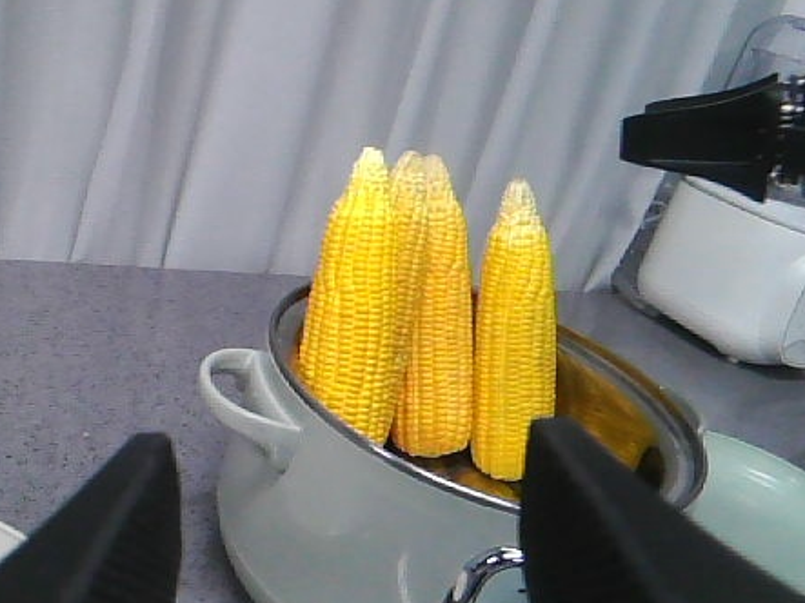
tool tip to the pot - 0.29 m
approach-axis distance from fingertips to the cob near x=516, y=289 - 0.39 m
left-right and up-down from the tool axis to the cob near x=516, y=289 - Right: 0.11 m and down: 0.14 m
